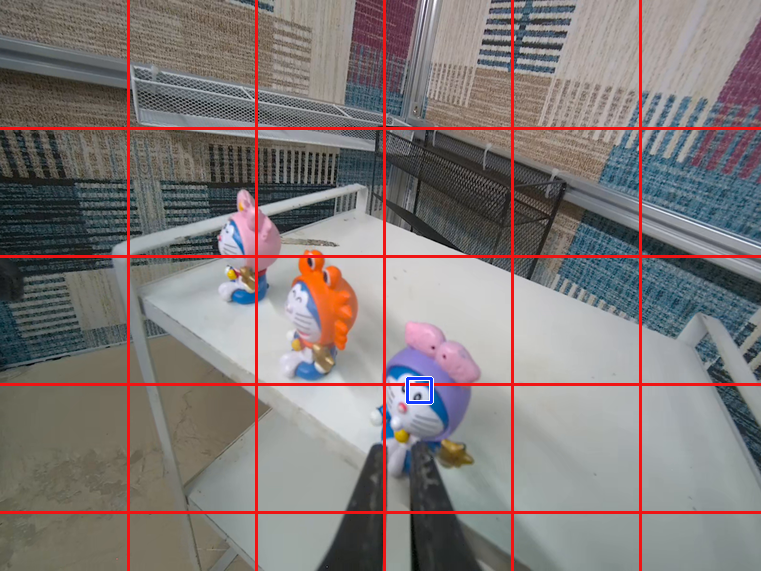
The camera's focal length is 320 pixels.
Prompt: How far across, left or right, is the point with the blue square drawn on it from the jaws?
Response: Right 7 millimetres

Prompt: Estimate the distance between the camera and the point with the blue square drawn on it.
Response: Roughly 94 millimetres

